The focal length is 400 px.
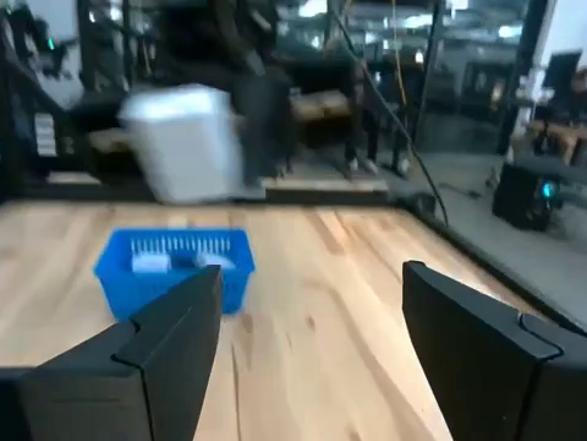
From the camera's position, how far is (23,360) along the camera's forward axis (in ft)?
1.079

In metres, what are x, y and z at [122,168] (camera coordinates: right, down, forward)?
(-0.118, -0.036, 0.272)

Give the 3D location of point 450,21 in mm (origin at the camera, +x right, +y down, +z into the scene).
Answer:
(1806, -2285, 4569)

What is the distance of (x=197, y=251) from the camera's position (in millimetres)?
484

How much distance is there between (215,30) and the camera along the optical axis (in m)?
0.238

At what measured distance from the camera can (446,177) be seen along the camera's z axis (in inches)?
177.18

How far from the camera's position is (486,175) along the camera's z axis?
180.39 inches

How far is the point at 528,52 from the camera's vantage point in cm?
451.4

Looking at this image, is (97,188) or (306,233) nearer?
(306,233)

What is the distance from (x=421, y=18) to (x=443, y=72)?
0.665 m

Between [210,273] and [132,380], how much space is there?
0.145ft

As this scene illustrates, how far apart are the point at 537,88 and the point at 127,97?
4344mm

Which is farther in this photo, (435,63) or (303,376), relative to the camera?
(435,63)

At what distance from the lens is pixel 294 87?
24.6cm

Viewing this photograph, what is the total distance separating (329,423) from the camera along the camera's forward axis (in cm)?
30.4

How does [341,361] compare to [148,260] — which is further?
[148,260]

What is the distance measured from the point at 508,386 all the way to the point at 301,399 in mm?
284
